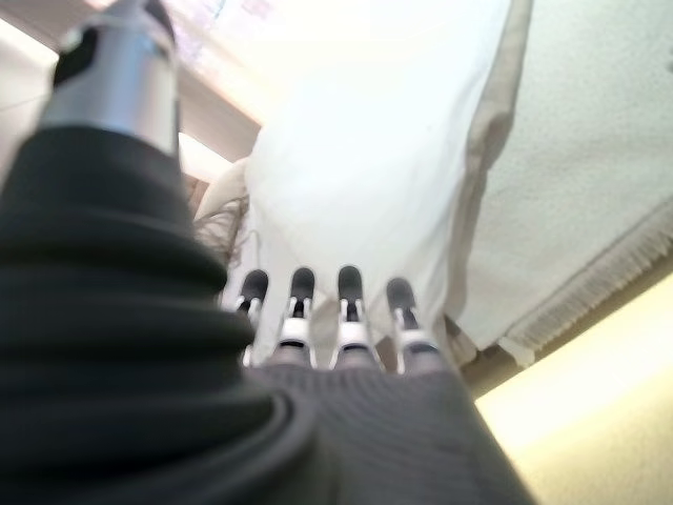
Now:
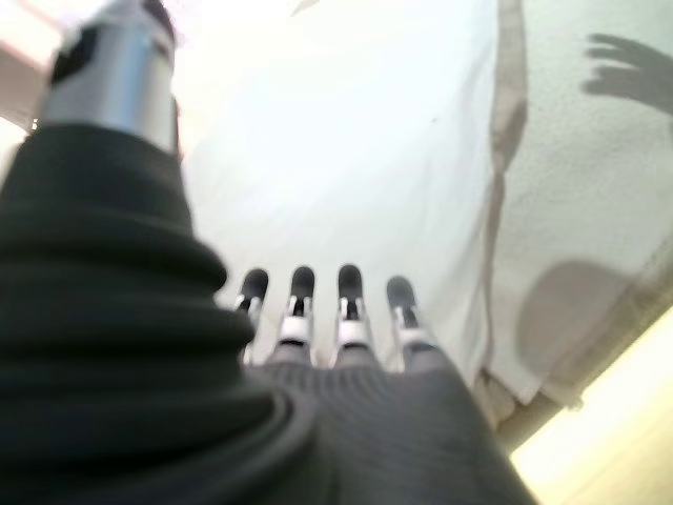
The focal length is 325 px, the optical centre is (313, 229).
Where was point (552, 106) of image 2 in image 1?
[537, 118]
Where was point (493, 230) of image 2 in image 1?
[468, 221]
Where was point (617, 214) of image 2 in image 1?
[574, 211]
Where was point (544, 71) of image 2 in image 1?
[535, 85]
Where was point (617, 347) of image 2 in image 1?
[574, 320]
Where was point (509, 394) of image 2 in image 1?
[472, 344]
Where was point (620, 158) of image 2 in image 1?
[588, 164]
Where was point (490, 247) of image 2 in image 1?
[464, 234]
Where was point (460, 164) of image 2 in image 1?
[447, 168]
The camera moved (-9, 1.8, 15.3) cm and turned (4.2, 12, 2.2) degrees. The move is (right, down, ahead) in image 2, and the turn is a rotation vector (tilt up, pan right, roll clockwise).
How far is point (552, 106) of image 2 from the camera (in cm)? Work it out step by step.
Match in image 1: (537, 118)
Lens distortion: too large to triangulate
Estimated depth ≈ 44.3 cm
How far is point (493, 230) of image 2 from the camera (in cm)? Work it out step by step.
Match in image 1: (468, 221)
Lens distortion: small
With the camera's turn undone = (468, 221) rotated by (-4.2, -12, -2.2) degrees = (391, 240)
Parallax in x = 391 − 493 = -102 px
Pixels from centre = 391 − 313 = 78 px
Depth = (focal length × move right − pixels from centre × move ahead) / parallax = (325 × (-9) − 78 × 15.3) / (-102) = (-2925 − 1193.4) / (-102) = -4118.4 / (-102) = 40.4 cm
